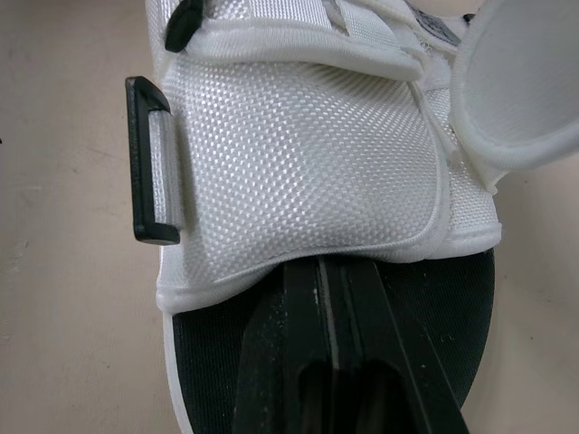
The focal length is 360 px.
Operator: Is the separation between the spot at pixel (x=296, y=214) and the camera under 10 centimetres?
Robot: yes
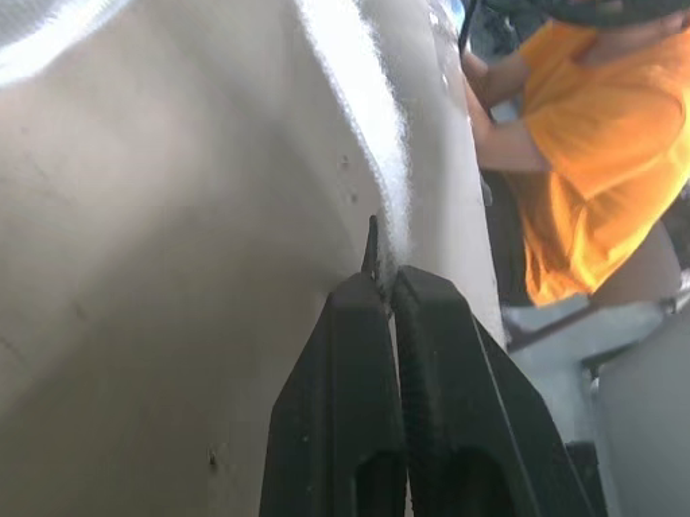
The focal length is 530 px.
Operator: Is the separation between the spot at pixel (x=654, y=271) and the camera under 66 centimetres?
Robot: no
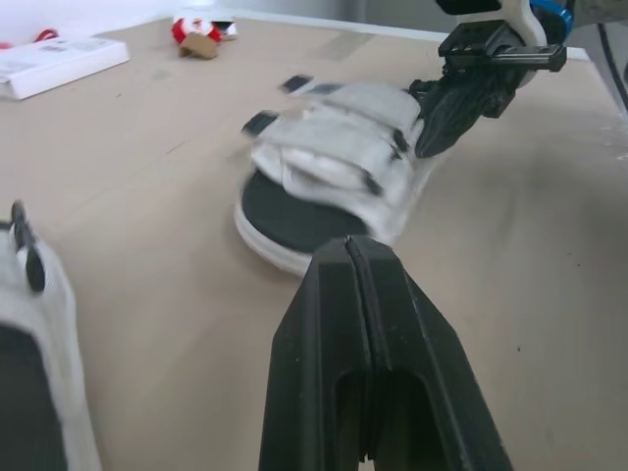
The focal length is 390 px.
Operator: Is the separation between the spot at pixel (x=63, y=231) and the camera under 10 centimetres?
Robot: no
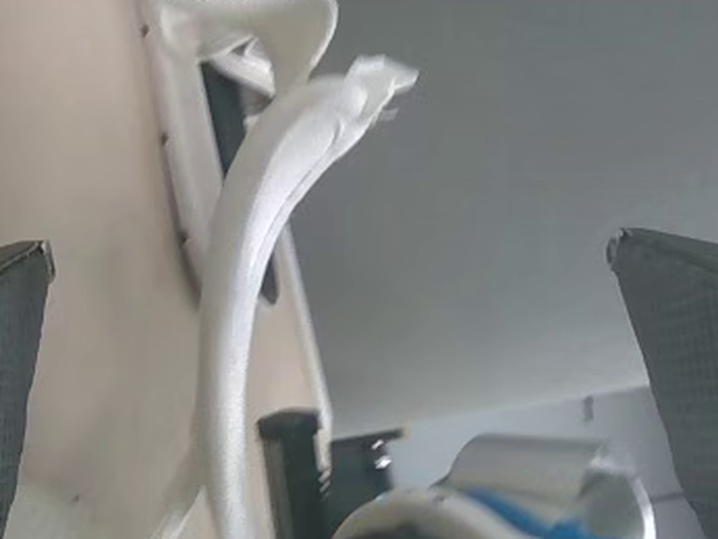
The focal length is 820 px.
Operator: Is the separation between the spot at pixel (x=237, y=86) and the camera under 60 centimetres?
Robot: yes
